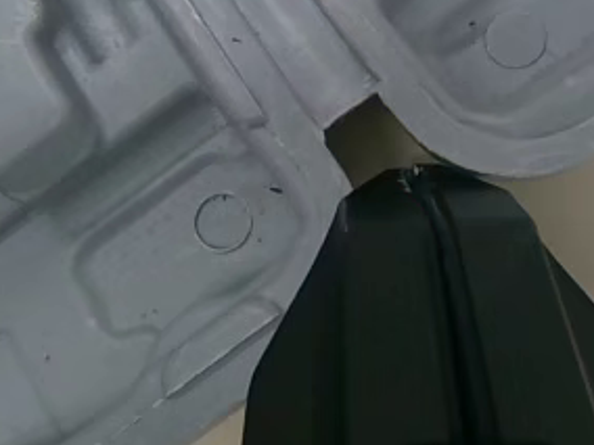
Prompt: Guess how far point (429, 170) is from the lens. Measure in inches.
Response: 3.7 in from the camera.

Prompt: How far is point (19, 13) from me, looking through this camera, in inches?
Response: Maybe 4.4 in.

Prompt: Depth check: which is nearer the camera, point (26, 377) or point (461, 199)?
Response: That would be point (461, 199).

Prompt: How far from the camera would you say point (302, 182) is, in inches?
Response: Depth: 3.7 in.

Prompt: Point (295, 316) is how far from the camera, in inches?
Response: Around 3.0 in.

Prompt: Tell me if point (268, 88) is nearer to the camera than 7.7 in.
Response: yes

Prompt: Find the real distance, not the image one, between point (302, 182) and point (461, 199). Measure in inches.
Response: approx 0.7 in

